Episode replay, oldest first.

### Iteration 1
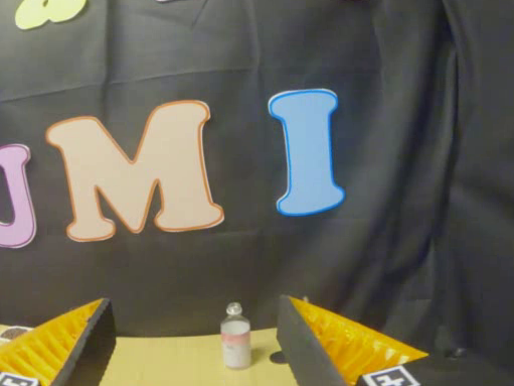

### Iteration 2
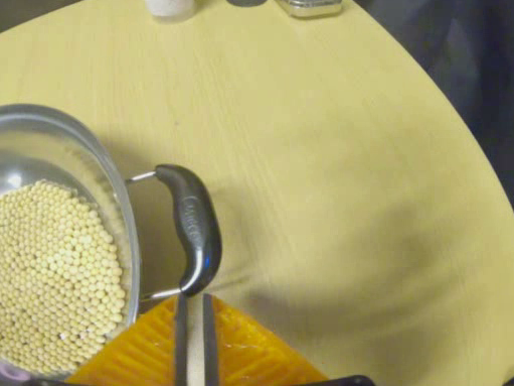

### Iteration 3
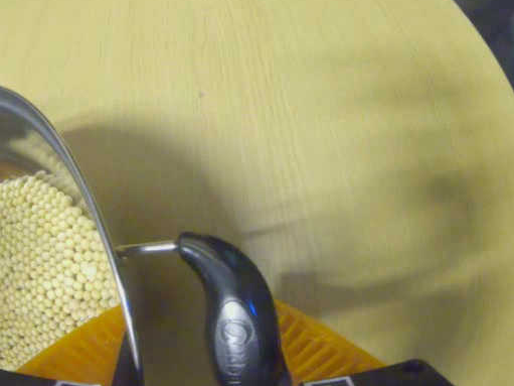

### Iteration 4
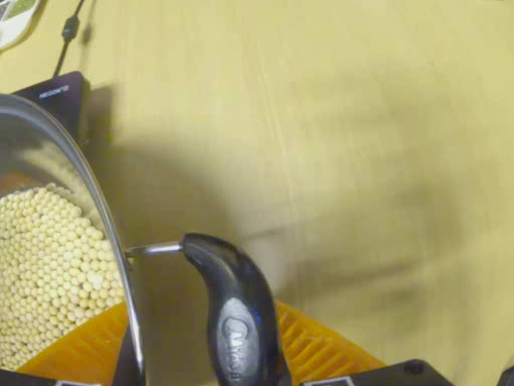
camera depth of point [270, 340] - 10cm
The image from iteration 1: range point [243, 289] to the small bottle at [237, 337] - 17cm
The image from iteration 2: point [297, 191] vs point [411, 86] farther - point [411, 86]
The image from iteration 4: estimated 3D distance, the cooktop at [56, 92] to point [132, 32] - 14cm
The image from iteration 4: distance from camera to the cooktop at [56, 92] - 24cm
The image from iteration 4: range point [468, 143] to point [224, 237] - 25cm
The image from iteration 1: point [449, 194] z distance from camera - 77cm
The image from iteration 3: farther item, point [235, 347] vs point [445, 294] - point [445, 294]
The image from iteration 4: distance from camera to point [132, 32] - 32cm
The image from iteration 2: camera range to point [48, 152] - 21cm
